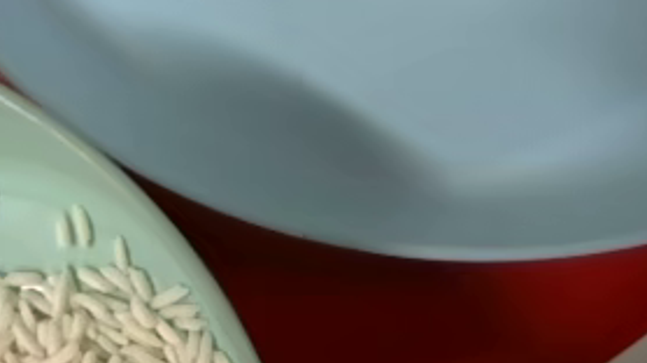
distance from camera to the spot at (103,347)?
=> Around 11.5 centimeters
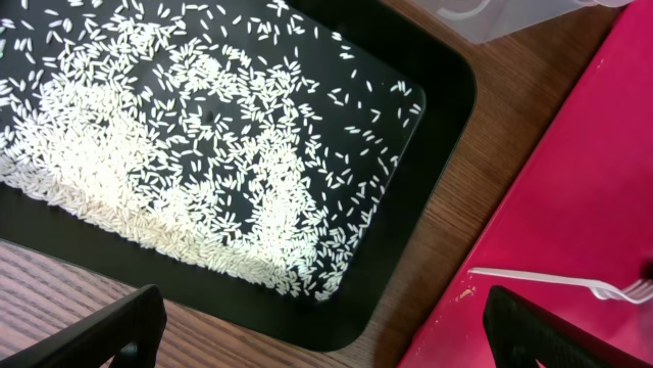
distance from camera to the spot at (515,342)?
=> Around 8.1 centimeters
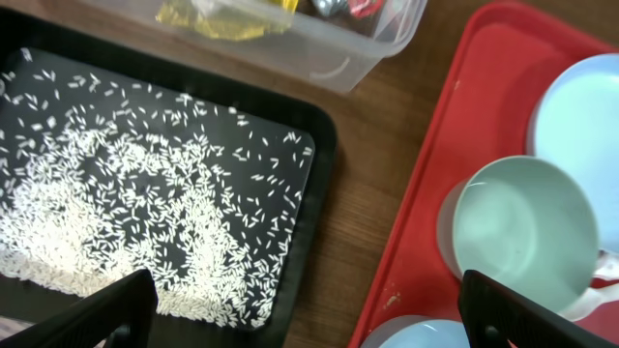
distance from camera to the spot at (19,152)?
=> Around 23.1 centimeters
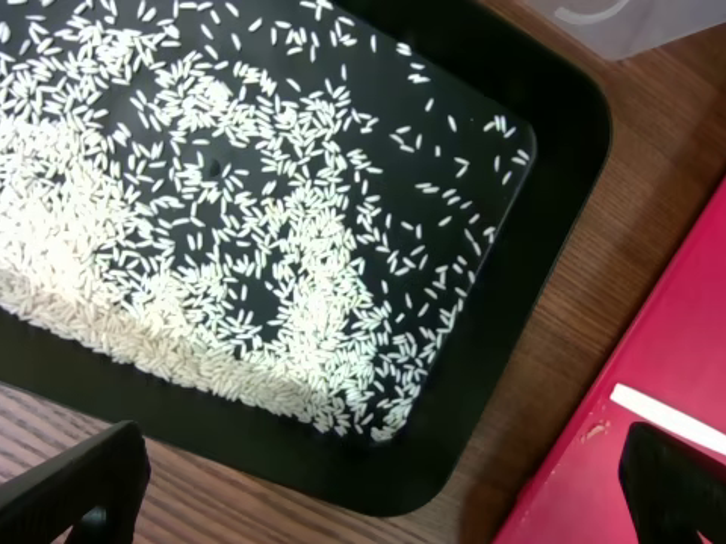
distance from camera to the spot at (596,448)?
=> Around 24.2 centimeters
